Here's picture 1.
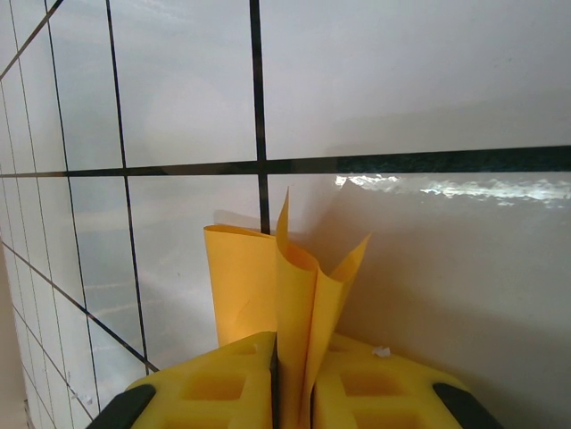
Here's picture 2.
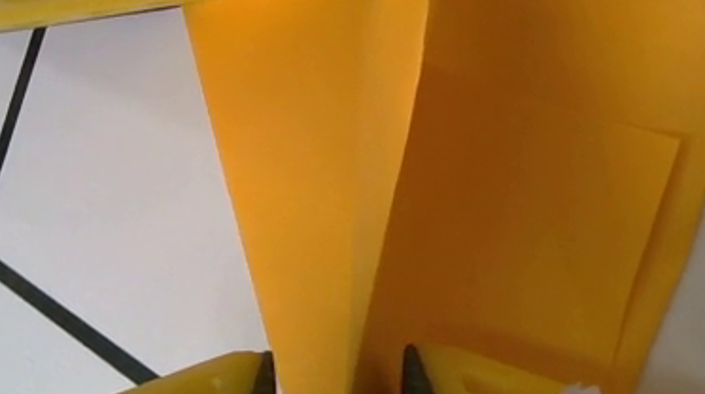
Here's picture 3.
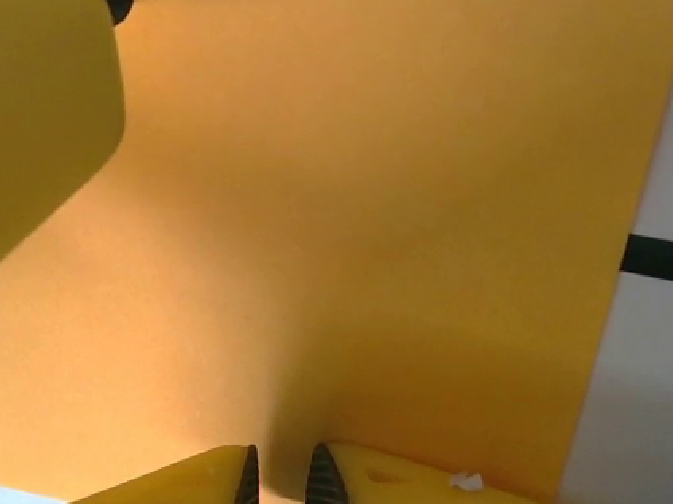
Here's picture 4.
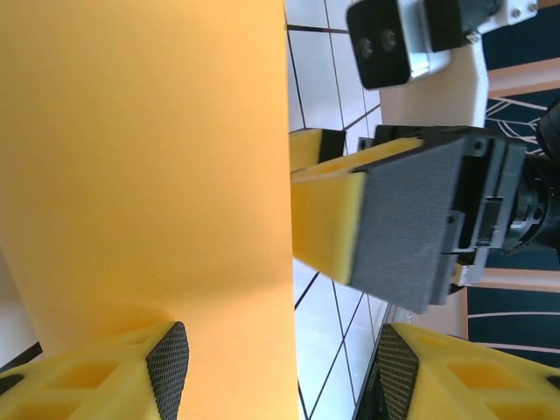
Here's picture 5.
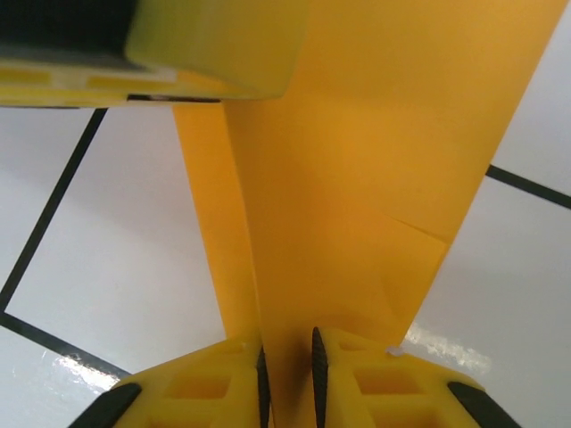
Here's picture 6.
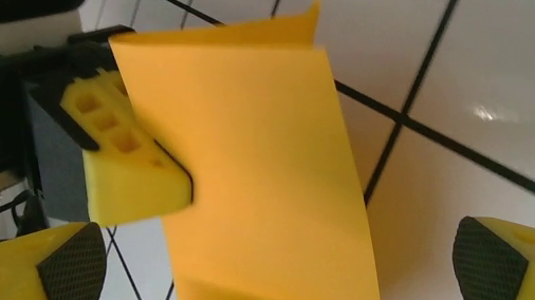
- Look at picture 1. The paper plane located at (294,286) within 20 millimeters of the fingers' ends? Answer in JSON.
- {"value": false}
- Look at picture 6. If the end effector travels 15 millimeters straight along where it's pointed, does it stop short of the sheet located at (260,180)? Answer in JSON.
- {"value": true}
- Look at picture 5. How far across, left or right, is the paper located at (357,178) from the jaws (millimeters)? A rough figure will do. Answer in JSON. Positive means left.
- {"left_mm": -19}
